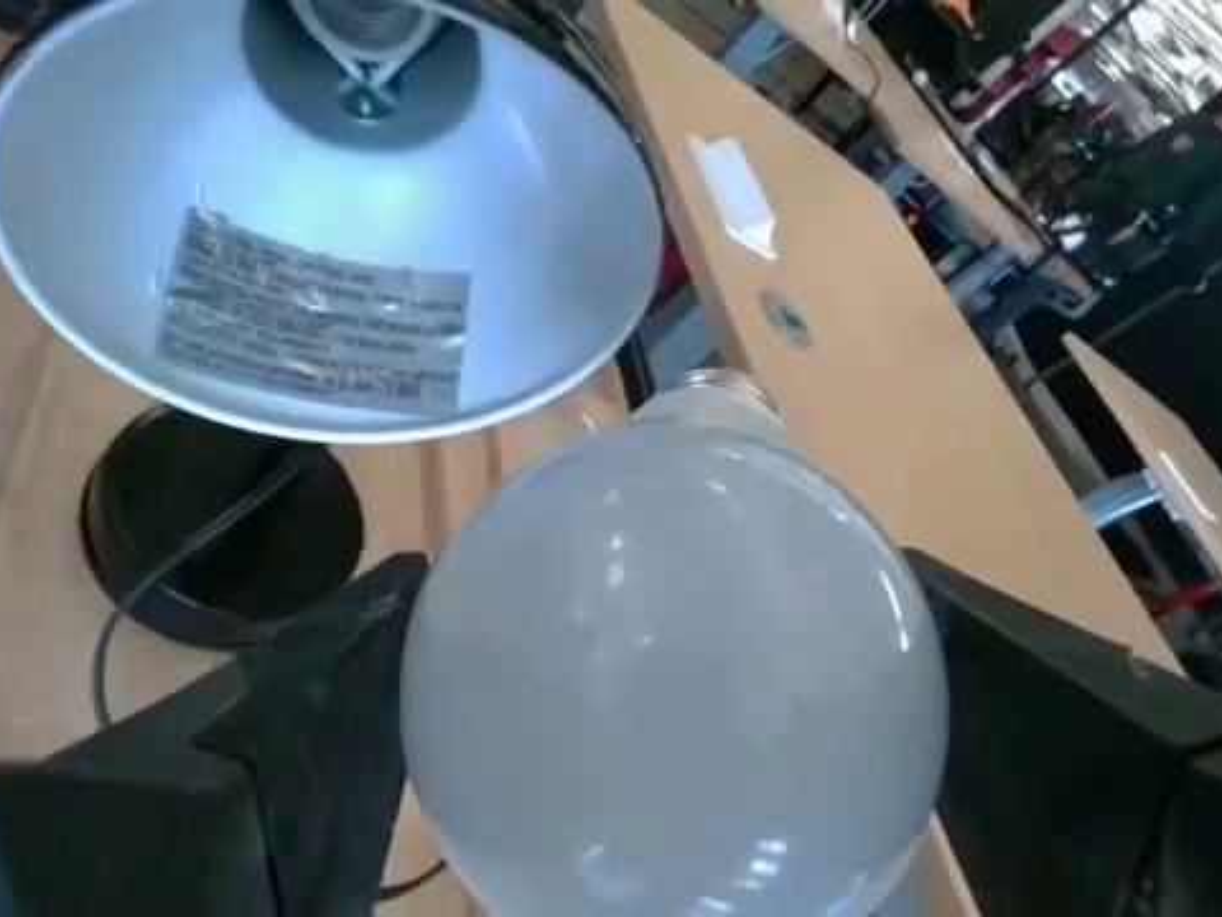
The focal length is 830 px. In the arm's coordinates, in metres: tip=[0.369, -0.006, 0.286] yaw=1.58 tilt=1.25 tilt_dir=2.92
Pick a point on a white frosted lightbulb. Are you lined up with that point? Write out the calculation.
White frosted lightbulb: at (658, 676)
Going straight down, the gripper lands at: (661, 592)
Gap right in the image ≈ -0.012 m
Gap up in the image ≈ -0.024 m
Image right, in the arm's axes = (cos(yaw), sin(yaw)) = (cos(1.58), sin(1.58)) = (-0.009, 1.000)
Image up, in the arm's axes = (-sin(yaw), cos(yaw)) = (-1.000, -0.009)
Move = gap right · image right + gap up · image up = -0.012 · (-0.009, 1.000) + (-0.024) · (-1.000, -0.009) = (0.024, -0.012) m
New position = tip + move = (0.369, -0.006) + (0.024, -0.012) = (0.393, -0.018) m
Length of the move = √(0.024² + (-0.012)²) = 0.027 m
Lined up (within 0.02 m)? 0.027 ≥ 0.02, so no
